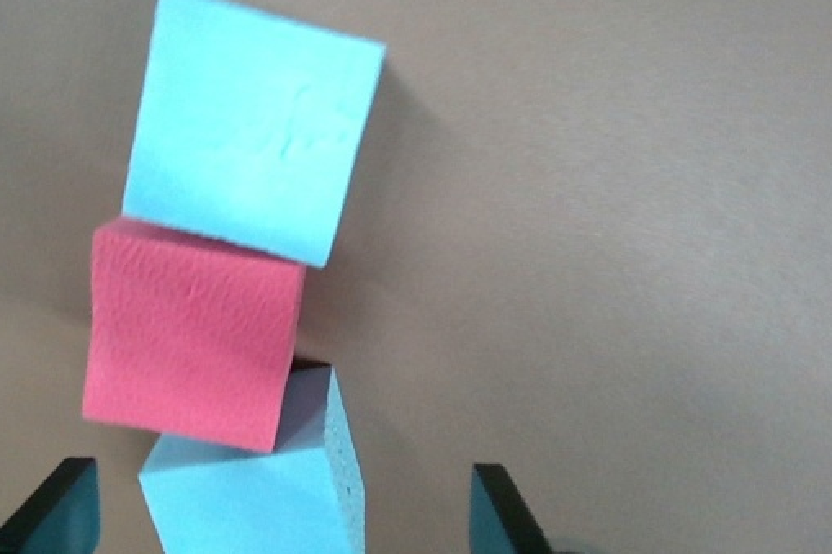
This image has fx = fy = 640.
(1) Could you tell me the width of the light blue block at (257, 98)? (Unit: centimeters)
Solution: Around 5.8 centimeters.
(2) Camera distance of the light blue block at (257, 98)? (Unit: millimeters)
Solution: Around 165 millimeters.
